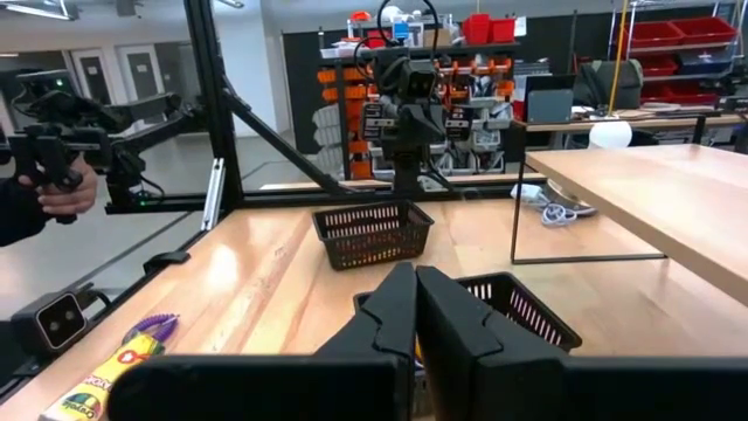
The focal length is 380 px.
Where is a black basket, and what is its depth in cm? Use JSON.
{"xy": [369, 234], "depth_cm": 49.2}
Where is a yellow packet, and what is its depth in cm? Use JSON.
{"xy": [82, 404], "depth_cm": 28.1}
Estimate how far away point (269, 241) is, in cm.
61.2
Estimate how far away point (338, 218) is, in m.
0.577
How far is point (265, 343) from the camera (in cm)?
37.2
